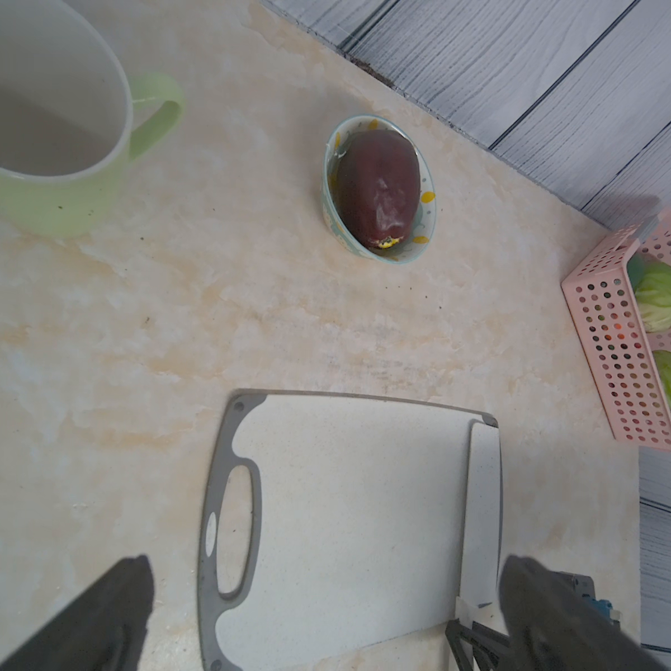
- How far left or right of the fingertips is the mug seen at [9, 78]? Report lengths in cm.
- Left by 15.0 centimetres.
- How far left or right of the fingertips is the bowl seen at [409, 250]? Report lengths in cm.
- Right by 8.8 centimetres.
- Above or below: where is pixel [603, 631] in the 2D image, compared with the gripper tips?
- Below.
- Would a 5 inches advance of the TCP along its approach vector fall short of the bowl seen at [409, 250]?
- Yes.
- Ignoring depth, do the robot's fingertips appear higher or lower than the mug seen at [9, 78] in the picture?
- Lower.
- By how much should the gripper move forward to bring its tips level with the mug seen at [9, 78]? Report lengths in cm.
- 16.2 centimetres.
